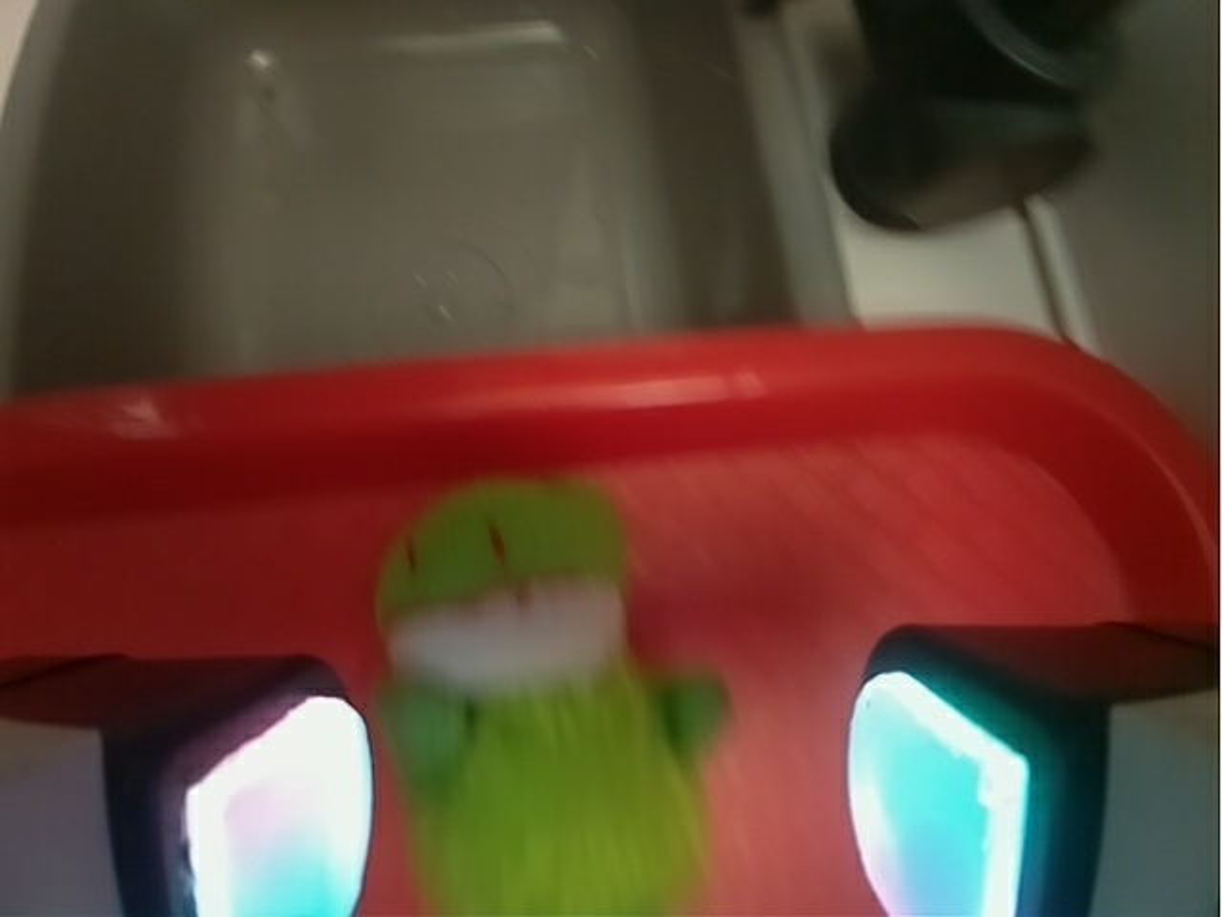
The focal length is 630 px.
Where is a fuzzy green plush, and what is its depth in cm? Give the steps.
Location: (526, 709)
Opposite edges: (380, 698), (720, 698)
Size in the image = 720 - 380 = 340 px
Actual size ≈ 4.5 cm
Distance = focal length * actual size / size in the image = 630 * 4.5 / 340 = 8.3 cm
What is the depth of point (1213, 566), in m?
0.104
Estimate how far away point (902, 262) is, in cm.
12.8
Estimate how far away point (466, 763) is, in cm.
7.5
